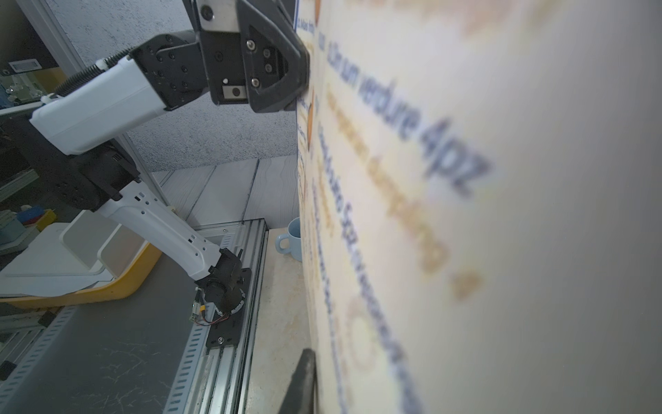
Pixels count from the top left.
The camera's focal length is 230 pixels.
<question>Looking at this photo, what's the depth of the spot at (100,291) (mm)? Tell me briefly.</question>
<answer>The distance from the camera to the spot at (100,291) is 572 millimeters.</answer>
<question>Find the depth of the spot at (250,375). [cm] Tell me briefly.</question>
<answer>The spot at (250,375) lies at roughly 45.9 centimeters from the camera.</answer>
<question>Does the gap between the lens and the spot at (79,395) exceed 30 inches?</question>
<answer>No</answer>
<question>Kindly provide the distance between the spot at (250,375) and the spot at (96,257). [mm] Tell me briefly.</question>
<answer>Taking depth into account, the spot at (250,375) and the spot at (96,257) are 521 millimeters apart.</answer>
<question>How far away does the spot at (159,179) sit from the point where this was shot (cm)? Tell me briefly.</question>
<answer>From the viewpoint of this photo, the spot at (159,179) is 69.6 centimeters away.</answer>
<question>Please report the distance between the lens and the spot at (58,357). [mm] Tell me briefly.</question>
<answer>The spot at (58,357) lies at roughly 514 millimeters from the camera.</answer>
